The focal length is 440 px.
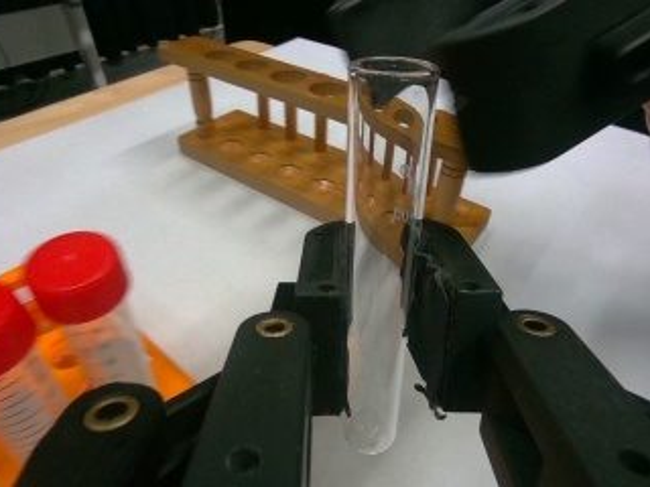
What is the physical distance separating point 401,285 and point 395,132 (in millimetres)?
31

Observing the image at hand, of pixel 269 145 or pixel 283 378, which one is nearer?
pixel 283 378

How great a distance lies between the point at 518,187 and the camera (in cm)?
34.1

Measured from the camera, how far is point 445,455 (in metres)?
0.188

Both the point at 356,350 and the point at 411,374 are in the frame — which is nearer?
the point at 356,350

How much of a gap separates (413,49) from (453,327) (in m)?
0.068

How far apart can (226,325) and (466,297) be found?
18.9 cm

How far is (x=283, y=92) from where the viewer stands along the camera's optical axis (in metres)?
0.265

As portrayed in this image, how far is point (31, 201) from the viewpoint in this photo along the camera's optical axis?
315 millimetres

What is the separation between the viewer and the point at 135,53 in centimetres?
218.6

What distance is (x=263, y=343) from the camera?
0.221 feet

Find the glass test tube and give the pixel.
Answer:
(380, 252)

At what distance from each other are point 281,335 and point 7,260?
275mm

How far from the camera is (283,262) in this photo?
275mm

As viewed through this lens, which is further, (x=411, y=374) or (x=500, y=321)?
(x=411, y=374)

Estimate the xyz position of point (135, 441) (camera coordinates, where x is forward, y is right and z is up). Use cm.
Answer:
(5.4, -2.3, -2.4)

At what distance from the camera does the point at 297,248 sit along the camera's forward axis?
284 millimetres

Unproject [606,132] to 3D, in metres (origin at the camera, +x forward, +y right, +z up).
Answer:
(0.411, 0.269, 0.106)
